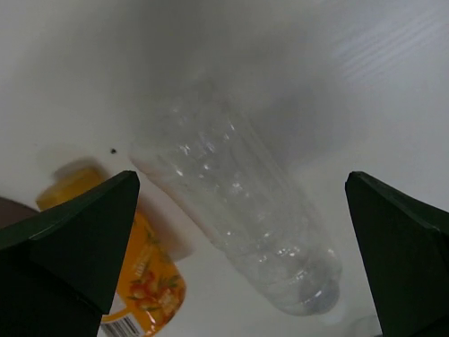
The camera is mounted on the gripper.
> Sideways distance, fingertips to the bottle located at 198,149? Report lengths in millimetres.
Just about 30 mm to the left.
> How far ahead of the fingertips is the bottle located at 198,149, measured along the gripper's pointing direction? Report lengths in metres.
Still 0.063 m.
